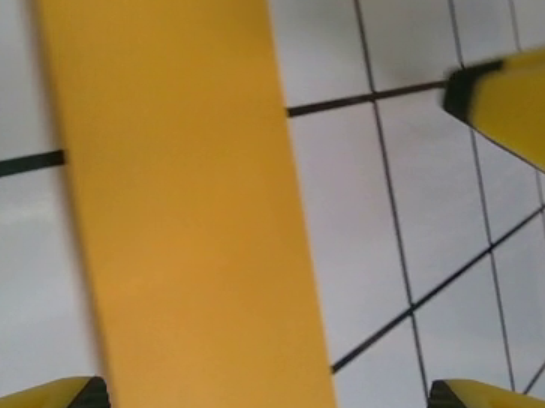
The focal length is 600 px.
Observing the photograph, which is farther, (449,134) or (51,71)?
(449,134)

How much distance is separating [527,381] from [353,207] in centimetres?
21.7

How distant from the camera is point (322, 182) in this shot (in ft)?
0.76

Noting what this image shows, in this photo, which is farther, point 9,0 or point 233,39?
point 233,39

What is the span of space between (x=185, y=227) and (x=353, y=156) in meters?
0.10

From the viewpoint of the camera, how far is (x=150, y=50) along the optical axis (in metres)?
0.17

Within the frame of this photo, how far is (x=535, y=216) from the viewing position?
0.41 meters

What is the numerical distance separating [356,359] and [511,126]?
0.406 feet

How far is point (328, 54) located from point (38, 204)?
139mm

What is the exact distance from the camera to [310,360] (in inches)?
8.69

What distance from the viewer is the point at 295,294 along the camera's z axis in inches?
8.54

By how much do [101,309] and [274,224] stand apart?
0.241ft

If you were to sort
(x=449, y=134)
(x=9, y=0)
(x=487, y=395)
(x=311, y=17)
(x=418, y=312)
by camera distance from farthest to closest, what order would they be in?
(x=449, y=134) > (x=418, y=312) > (x=311, y=17) > (x=9, y=0) > (x=487, y=395)

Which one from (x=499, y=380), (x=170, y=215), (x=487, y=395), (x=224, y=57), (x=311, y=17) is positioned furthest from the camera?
(x=499, y=380)

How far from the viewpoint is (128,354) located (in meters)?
0.16

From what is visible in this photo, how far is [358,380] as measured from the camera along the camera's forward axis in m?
0.24

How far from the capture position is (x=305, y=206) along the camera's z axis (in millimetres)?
225

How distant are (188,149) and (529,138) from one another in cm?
9.7

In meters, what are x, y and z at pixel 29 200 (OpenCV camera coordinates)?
(-0.060, -0.001, 0.144)

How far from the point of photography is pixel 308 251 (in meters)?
0.22

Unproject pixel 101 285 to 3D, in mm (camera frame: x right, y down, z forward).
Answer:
(-46, 22, 157)

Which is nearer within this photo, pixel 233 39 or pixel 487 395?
pixel 487 395

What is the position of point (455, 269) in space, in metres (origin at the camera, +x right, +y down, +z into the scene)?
(0.096, 0.034, 0.315)
